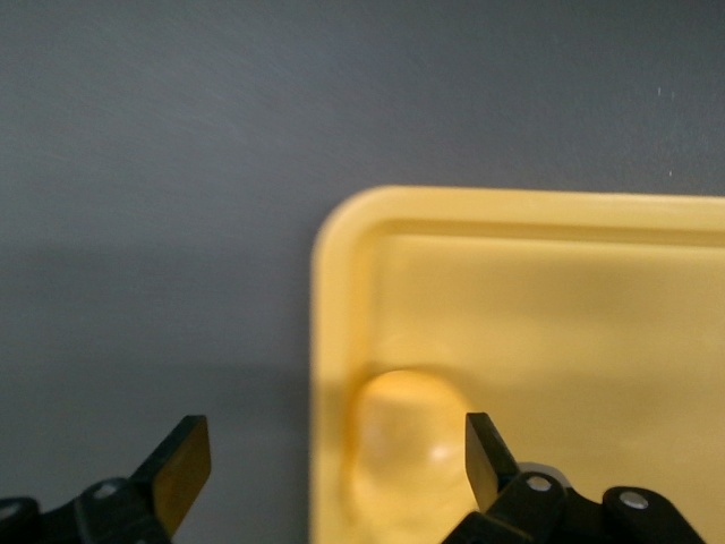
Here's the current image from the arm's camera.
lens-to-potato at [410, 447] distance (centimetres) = 19.3
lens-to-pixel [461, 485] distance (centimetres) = 19.2
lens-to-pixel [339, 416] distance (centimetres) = 21.7
